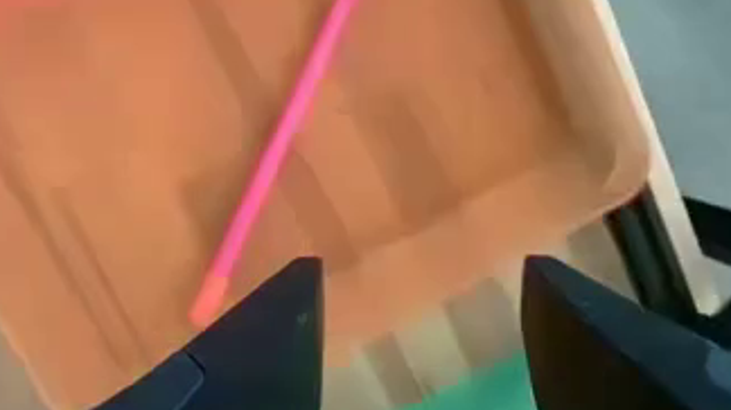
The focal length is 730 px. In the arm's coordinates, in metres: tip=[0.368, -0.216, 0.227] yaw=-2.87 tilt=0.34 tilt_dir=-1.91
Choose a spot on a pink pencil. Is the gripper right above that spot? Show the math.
Pink pencil: pixel (262, 181)
Where the gripper would land: (285, 162)
Gap right in the image: about -0.011 m
Gap up in the image: about -0.008 m
Image right, in the arm's axes = (cos(yaw), sin(yaw)) = (cos(-2.87), sin(-2.87)) = (-0.963, -0.268)
Image up, in the arm's axes = (-sin(yaw), cos(yaw)) = (0.268, -0.963)
Move = gap right * image right + gap up * image up = -0.011 * (-0.963, -0.268) + (-0.008) * (0.268, -0.963) = (0.008, 0.011) m
New position = tip + move = (0.368, -0.216) + (0.008, 0.011) = (0.376, -0.205) m
Length of the move = sqrt(0.008^2 + 0.011^2) = 0.014 m
Lined up (within 0.02 m)? 0.014 < 0.02, so yes
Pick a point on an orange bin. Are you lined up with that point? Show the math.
Orange bin: pixel (71, 82)
Where the gripper would land: (285, 162)
Gap right in the image: about -0.093 m
Gap up in the image: about 0.036 m
Image right, in the arm's axes = (cos(yaw), sin(yaw)) = (cos(-2.87), sin(-2.87)) = (-0.963, -0.268)
Image up, in the arm's axes = (-sin(yaw), cos(yaw)) = (0.268, -0.963)
Move = gap right * image right + gap up * image up = -0.093 * (-0.963, -0.268) + 0.036 * (0.268, -0.963) = (0.099, -0.010) m
New position = tip + move = (0.368, -0.216) + (0.099, -0.010) = (0.467, -0.226) m
Length of the move = sqrt(0.099^2 + (-0.010)^2) = 0.100 m
Lined up (within 0.02 m)? 0.100 >= 0.02, so no
